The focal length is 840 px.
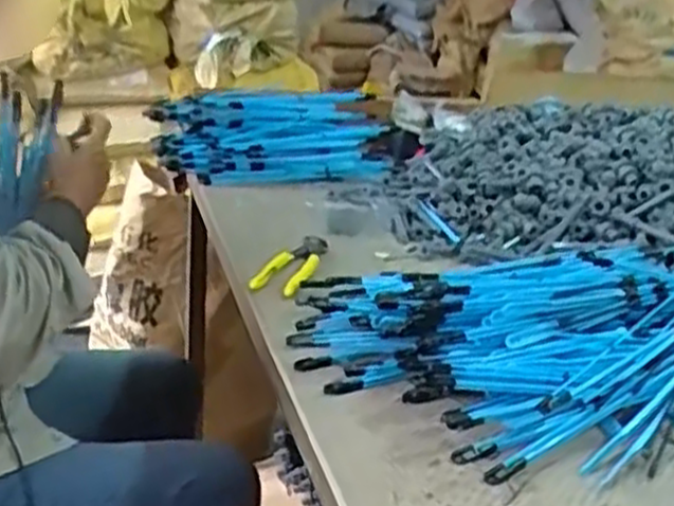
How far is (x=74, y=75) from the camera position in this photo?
2057 millimetres

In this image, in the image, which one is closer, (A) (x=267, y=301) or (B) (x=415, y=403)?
(B) (x=415, y=403)

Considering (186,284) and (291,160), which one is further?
(186,284)

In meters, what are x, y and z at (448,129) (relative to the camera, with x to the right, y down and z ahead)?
(0.174, -0.193, 1.324)

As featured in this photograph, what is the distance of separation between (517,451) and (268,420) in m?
1.298

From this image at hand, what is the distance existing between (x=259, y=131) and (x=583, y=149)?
1.486ft

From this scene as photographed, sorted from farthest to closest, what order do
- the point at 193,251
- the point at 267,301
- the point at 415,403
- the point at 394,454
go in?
the point at 193,251, the point at 267,301, the point at 415,403, the point at 394,454

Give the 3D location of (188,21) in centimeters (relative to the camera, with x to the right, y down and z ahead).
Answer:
(-35.4, -55.3, 200.1)

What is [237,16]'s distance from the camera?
2089 mm

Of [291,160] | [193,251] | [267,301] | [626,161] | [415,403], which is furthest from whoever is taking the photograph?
[193,251]

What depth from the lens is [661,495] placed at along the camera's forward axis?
580 millimetres

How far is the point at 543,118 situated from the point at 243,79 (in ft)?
3.698

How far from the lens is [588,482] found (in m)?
0.584

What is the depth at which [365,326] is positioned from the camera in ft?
2.381

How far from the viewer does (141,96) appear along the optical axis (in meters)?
2.099

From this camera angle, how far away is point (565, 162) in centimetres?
108.8

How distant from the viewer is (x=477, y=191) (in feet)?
3.608

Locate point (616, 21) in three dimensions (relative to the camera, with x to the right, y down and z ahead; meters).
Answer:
(0.882, -0.731, 2.693)

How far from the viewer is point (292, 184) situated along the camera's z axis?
1.236 metres

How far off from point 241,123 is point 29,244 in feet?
1.933

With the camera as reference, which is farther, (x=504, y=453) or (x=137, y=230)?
(x=137, y=230)

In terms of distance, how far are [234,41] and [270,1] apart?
132 mm
